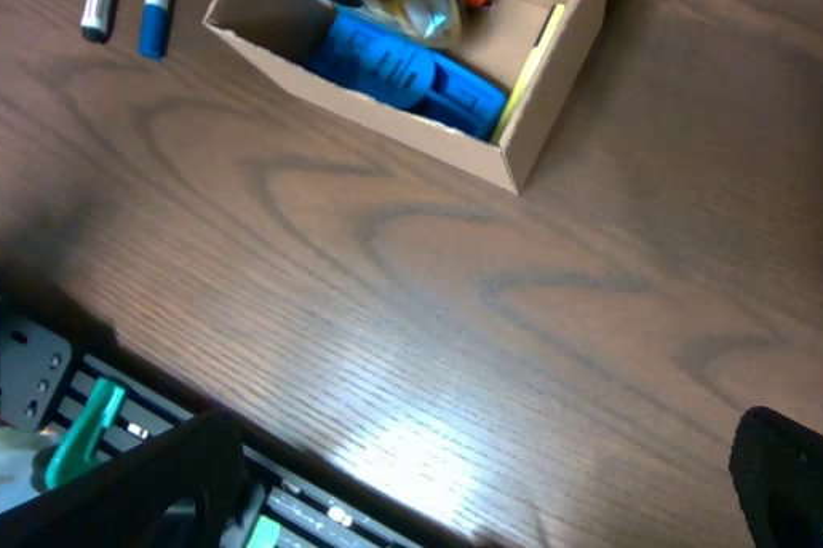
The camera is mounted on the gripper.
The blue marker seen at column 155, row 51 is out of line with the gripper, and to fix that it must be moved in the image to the right.
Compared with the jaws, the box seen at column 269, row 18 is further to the left in the image.
